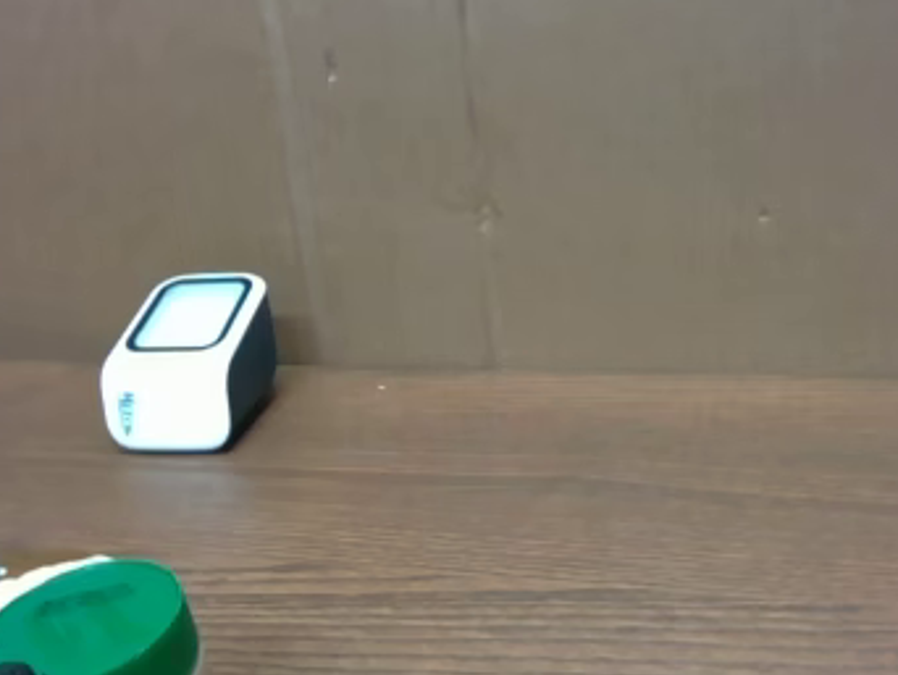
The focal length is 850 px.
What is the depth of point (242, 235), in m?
0.669
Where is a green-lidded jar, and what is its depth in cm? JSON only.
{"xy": [101, 629], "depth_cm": 27.4}
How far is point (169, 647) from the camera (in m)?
0.270
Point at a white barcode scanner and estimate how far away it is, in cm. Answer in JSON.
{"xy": [187, 366], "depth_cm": 54.9}
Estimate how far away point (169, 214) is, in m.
0.679
